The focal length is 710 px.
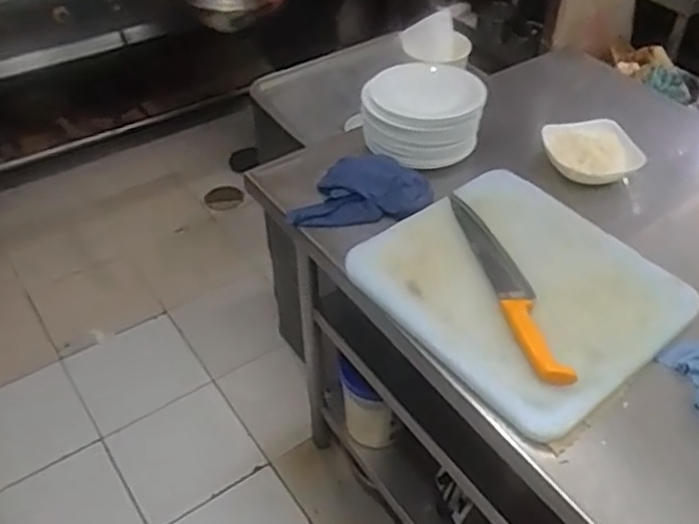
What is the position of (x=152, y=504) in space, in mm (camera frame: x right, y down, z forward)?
(-447, 556, 1658)

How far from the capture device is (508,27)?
2.158m

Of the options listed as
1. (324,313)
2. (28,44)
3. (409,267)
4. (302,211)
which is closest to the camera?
(409,267)

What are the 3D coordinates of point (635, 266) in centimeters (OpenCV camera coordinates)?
(39.0, 0.6, 93.5)

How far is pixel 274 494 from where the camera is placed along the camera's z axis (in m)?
1.670

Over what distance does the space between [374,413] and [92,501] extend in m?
0.702

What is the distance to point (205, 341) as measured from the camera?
200.9 centimetres

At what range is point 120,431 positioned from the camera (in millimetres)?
1787

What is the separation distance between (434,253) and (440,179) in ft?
0.621

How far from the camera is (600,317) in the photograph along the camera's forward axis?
890 mm

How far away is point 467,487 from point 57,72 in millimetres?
1825

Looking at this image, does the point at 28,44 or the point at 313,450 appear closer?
the point at 313,450

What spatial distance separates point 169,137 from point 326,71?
126.8cm

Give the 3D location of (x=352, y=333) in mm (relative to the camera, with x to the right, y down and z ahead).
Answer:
(8, 140, 1392)

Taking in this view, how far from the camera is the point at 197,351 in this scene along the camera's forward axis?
6.494 feet

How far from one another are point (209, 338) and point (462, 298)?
1.221 metres

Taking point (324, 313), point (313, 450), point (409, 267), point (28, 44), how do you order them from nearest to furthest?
point (409, 267) → point (324, 313) → point (313, 450) → point (28, 44)

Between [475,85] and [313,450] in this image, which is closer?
[475,85]

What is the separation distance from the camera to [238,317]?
6.651 feet

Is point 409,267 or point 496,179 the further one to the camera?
point 496,179

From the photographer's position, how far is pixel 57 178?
2416 millimetres

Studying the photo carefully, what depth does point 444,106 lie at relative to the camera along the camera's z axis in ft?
3.724

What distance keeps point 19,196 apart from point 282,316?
1.044 meters
